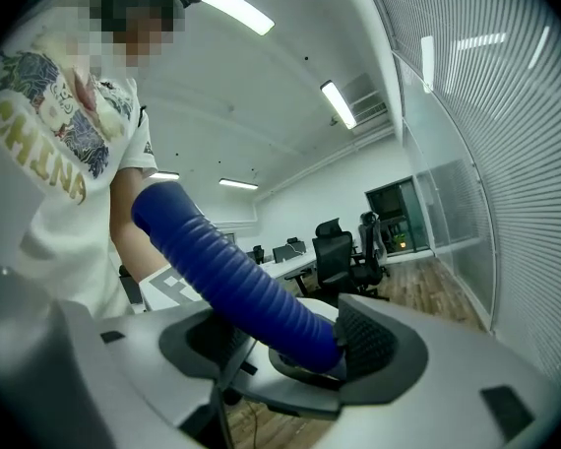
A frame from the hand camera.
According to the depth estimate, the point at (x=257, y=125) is 9.1 feet from the camera.
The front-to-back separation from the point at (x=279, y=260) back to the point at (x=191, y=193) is 6.3 feet.
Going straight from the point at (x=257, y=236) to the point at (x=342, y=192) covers 11.2 feet.
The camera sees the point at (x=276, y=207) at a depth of 16.5 feet.
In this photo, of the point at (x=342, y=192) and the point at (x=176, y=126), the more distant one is the point at (x=342, y=192).
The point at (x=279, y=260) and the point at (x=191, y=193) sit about 12.0 feet from each other.
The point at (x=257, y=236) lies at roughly 18.4 feet from the camera.
